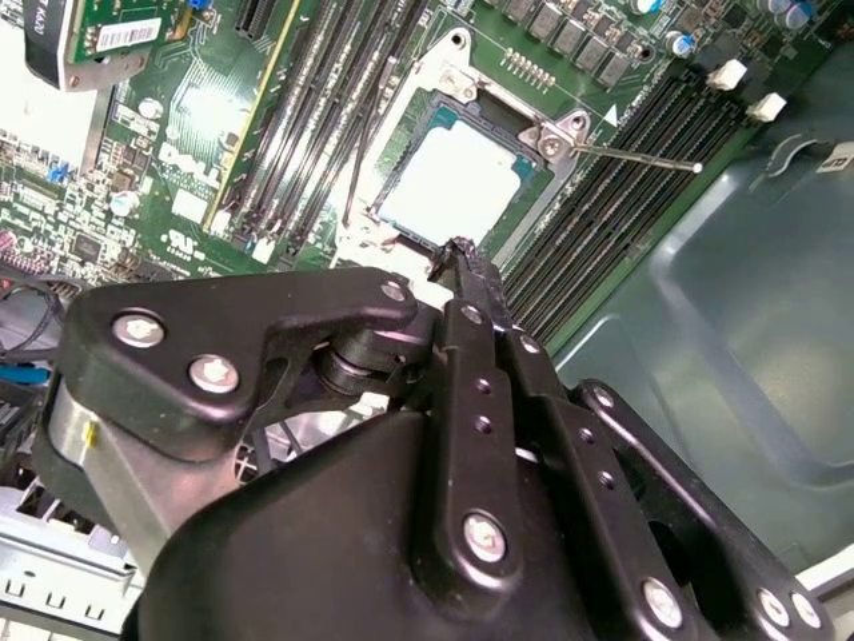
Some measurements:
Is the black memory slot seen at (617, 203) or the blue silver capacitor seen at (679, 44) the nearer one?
It's the blue silver capacitor.

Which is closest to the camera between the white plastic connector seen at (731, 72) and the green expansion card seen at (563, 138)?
The white plastic connector, I think.

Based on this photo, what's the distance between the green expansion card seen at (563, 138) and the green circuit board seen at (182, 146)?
Roughly 15.7 centimeters in a straight line.

